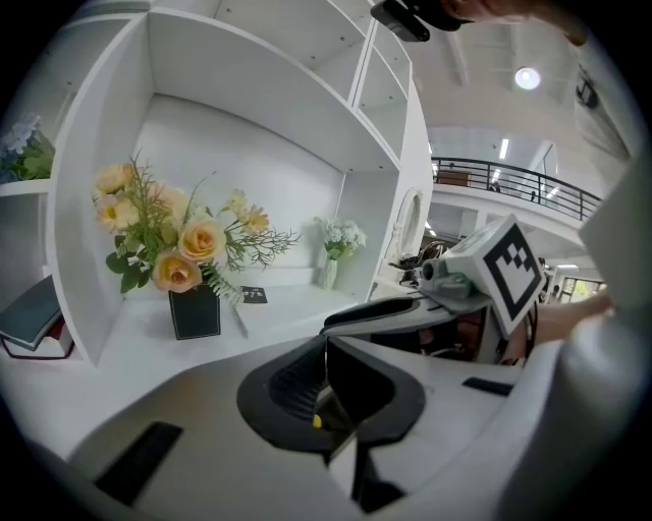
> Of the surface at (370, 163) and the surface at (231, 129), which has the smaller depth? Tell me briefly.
The surface at (231, 129) is nearer the lens.
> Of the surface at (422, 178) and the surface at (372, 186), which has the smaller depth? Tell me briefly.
The surface at (372, 186) is nearer the lens.
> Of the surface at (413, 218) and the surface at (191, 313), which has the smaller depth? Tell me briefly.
The surface at (191, 313) is nearer the lens.
